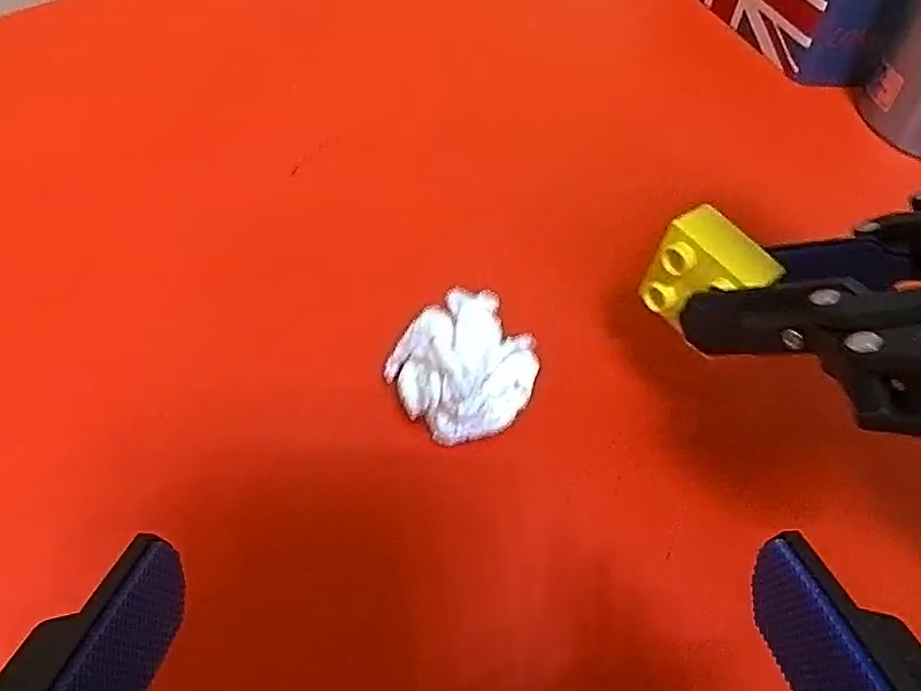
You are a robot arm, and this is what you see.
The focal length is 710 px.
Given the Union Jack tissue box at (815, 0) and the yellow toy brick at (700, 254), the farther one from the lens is the Union Jack tissue box.
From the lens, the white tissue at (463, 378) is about 19.4 centimeters away.
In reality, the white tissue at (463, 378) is 3.6 centimeters wide.
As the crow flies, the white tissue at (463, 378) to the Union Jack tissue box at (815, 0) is 34.3 centimeters.
